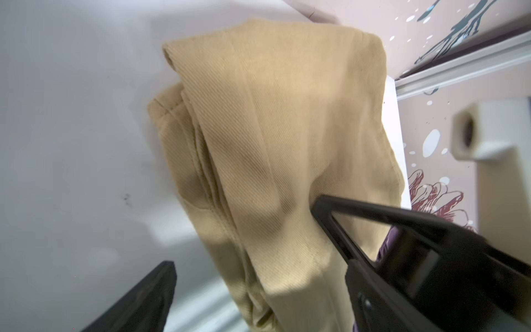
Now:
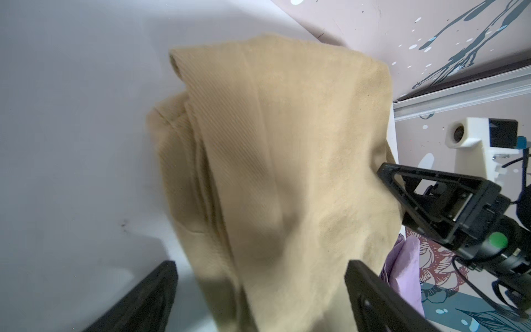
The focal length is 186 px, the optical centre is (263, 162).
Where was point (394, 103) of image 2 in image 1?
[396, 80]
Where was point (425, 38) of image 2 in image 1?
[422, 7]
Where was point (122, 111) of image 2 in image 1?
[125, 101]
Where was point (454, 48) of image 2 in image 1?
[455, 16]
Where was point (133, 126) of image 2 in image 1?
[135, 114]
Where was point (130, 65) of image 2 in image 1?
[128, 59]
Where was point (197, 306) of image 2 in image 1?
[204, 270]
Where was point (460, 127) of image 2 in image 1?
moved
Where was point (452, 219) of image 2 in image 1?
moved
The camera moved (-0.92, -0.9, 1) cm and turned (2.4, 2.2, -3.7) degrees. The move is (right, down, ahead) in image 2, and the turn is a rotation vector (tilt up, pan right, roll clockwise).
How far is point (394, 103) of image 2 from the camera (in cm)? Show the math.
Match in image 1: (396, 80)
Lens distortion: small
With the camera's turn undone = (396, 80) rotated by (-2.4, -2.2, 3.7) degrees = (388, 99)
Disparity in x = 388 - 394 = -6 px, too small to triangulate
Estimated depth: about 50.0 cm
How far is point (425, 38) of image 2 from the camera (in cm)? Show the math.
Match in image 1: (422, 7)
Lens distortion: small, but non-square pixels can throw off triangulation
Estimated depth: about 29.1 cm
